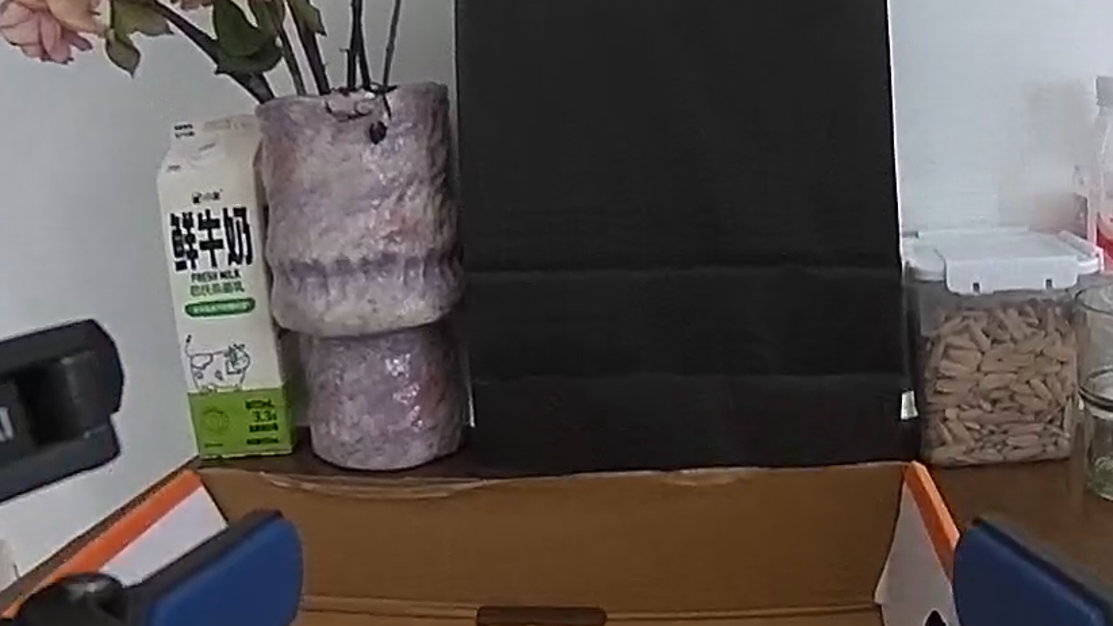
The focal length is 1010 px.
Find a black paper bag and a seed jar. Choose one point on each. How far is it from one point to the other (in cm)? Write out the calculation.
Black paper bag: at (684, 187), depth ≈ 55.7 cm
Seed jar: at (996, 363), depth ≈ 54.5 cm
Offset in the image plane ≈ 20.3 cm
Depth offset = 55.7 − 54.5 = 1.2 cm
Total distance = √(offset in the image plane² + depth offset²) = √(20.3² + 1.2²) = 20.3 cm
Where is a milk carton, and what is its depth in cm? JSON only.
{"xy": [225, 308], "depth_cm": 63.6}
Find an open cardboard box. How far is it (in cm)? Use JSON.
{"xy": [576, 532], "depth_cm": 42.1}
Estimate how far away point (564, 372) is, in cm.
58.5
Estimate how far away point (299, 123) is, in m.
0.57
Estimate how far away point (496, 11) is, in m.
0.56
